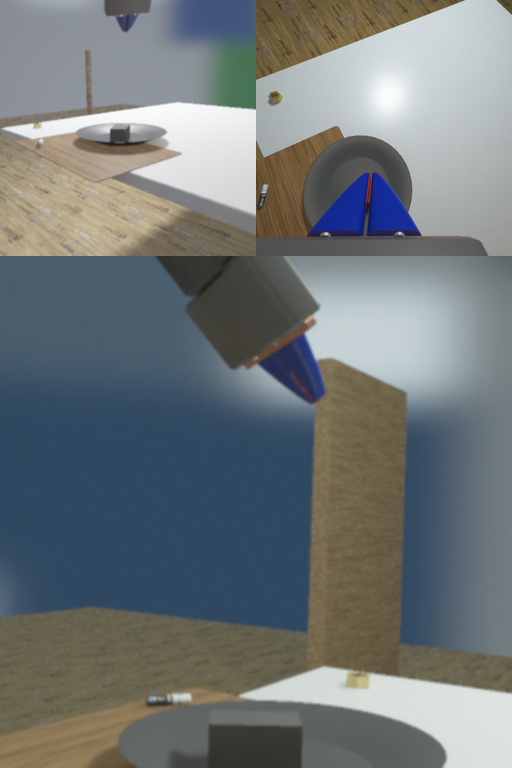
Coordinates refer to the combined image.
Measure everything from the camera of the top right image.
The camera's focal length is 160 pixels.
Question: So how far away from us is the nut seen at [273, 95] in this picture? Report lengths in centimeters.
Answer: 42.6 centimeters

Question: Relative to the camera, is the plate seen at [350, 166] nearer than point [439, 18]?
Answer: yes

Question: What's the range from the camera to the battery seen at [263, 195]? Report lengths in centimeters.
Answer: 34.6 centimeters

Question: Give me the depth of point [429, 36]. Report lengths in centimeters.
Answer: 56.8 centimeters

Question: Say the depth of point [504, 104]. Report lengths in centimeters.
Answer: 51.2 centimeters

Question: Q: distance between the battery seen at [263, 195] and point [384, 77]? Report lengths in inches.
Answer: 16.8 inches

